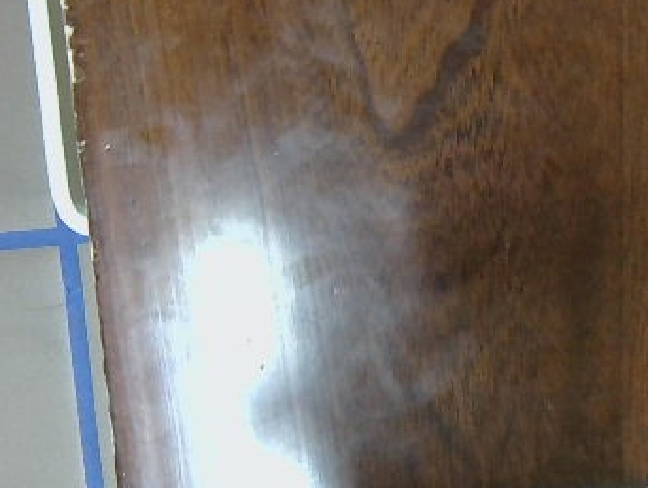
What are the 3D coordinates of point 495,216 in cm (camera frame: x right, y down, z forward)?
(5.5, -0.9, 27.8)

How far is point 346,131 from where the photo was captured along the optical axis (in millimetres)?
282

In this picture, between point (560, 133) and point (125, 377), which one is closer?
point (560, 133)

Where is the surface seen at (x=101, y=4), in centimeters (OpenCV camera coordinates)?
(-7.0, -7.6, 28.6)

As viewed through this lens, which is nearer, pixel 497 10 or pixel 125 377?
pixel 497 10

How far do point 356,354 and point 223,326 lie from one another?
0.04m

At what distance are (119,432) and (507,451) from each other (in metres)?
0.13

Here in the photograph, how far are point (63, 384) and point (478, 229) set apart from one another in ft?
1.06

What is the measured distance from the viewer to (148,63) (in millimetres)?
287

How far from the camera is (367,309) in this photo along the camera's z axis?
0.944 feet

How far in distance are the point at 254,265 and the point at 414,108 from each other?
0.239ft

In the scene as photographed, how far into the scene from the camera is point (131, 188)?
0.961 feet

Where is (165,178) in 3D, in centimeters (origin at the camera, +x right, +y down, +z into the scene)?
(-5.1, -2.1, 29.1)

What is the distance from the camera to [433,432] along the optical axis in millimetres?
289

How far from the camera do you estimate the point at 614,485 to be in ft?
0.93

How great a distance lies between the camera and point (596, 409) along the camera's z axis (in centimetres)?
28.1

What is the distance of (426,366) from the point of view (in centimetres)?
28.7

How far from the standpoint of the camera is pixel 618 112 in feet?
0.88

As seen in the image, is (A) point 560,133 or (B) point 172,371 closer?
(A) point 560,133

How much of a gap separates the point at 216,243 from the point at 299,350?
4.4 centimetres

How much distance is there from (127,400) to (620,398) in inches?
6.39
